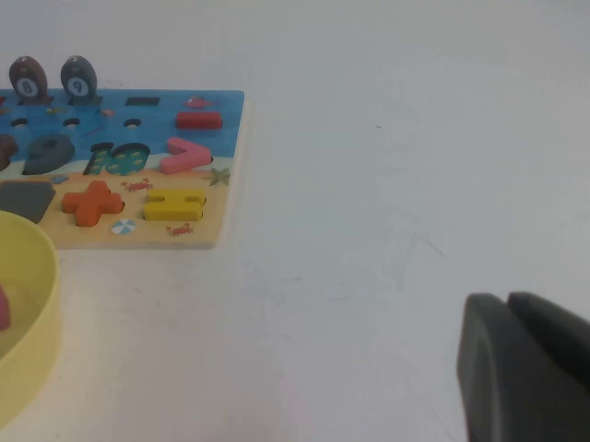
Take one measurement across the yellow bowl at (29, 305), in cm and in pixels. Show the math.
Physical size ≈ 8.1 cm
Edges: (30, 221), (30, 402)
Size in pixels = 402 - 221 = 181 px
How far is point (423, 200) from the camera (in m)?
0.345
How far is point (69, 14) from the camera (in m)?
0.576
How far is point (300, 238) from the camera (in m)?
0.321
